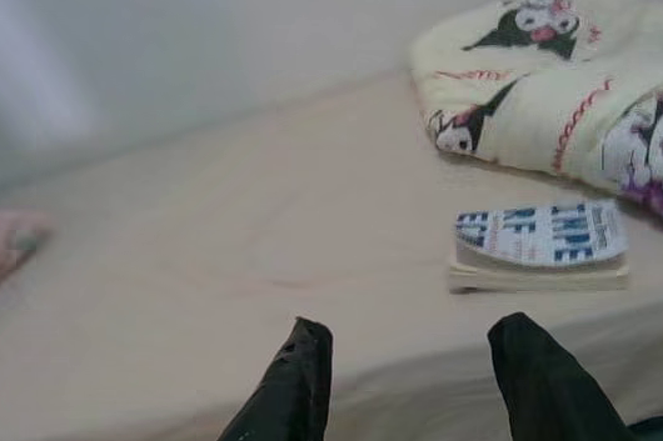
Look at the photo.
Question: From this photo, how wide is the book in mm? Answer in JSON.
Answer: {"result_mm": 193}

